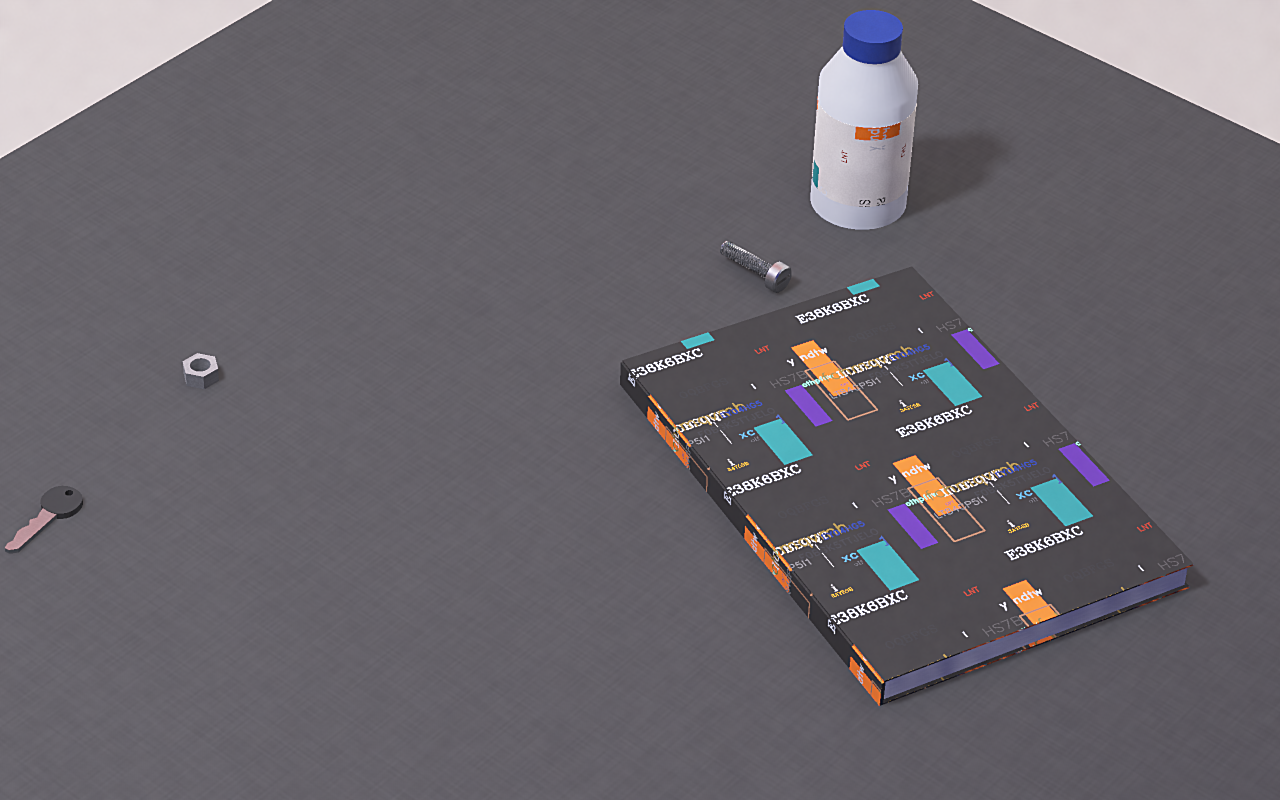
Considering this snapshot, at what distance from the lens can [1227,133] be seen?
180.8cm

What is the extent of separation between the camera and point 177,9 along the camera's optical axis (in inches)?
120.89

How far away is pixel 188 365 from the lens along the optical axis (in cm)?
162.2

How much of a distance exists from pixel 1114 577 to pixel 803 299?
25.7cm

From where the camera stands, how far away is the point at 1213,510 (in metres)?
1.57

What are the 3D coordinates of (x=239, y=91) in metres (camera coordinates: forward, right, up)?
(1.814, -0.221, 0.170)

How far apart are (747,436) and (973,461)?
109 millimetres

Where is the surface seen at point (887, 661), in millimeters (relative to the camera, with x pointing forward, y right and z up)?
(1470, 111, -117)

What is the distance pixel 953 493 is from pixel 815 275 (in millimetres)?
192

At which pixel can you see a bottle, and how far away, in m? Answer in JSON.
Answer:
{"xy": [864, 126], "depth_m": 1.690}

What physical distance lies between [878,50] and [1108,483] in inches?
10.37

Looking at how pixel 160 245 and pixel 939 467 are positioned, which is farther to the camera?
pixel 160 245

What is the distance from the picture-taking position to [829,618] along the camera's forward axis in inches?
58.69

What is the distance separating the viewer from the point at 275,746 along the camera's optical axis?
144.2 centimetres

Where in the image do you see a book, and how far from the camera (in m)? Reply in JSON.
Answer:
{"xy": [902, 482], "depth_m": 1.560}

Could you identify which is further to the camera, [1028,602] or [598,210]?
[598,210]

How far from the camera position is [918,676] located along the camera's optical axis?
58.04 inches

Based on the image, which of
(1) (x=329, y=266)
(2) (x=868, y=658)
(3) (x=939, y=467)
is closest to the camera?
(2) (x=868, y=658)

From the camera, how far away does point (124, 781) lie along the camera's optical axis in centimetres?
142.4
